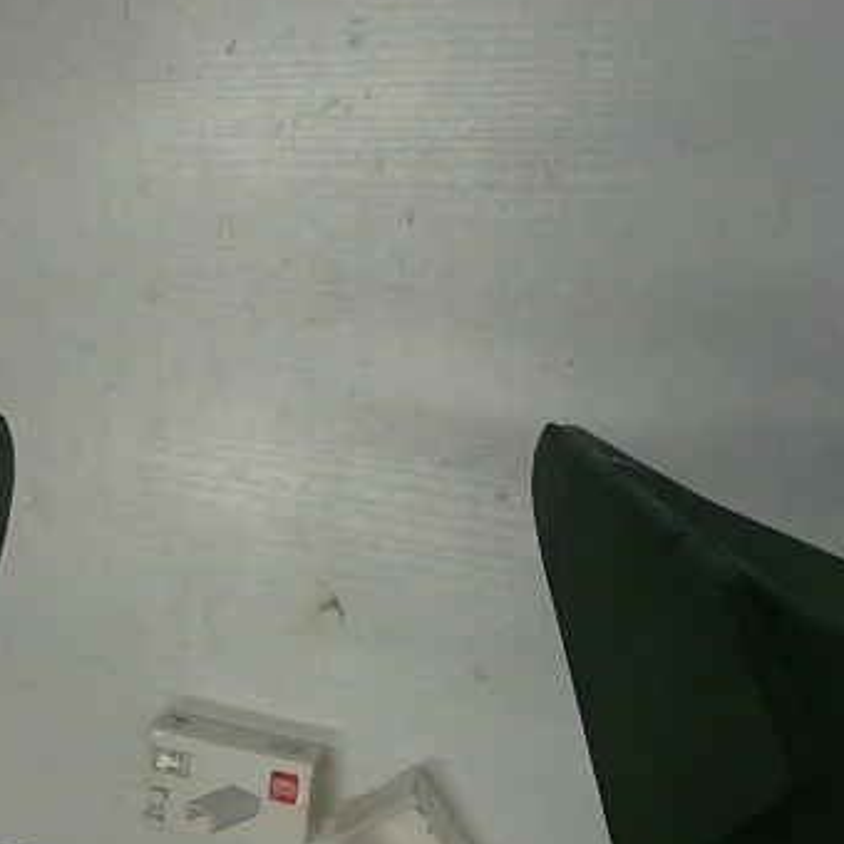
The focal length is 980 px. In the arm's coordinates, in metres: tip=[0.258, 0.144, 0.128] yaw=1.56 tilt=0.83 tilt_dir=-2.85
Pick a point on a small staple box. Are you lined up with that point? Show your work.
Small staple box: at (232, 770)
Spot straight below the gripper: (420, 345)
Offset right in the picture ≈ -0.050 m
Offset up in the picture ≈ -0.127 m
Picture right, in the arm's axes = (cos(yaw), sin(yaw)) = (cos(1.56), sin(1.56)) = (0.011, 1.000)
Picture up, in the arm's axes = (-sin(yaw), cos(yaw)) = (-1.000, 0.011)
Move = offset right × picture right + offset up × picture up = -0.050 × (0.011, 1.000) + (-0.127) × (-1.000, 0.011) = (0.126, -0.051) m
Target = tip + move = (0.258, 0.144) + (0.126, -0.051) = (0.384, 0.093) m
Length of the move = √(0.126² + (-0.051)²) = 0.136 m
Lined up (within 0.02 m)? 0.136 ≥ 0.02, so no
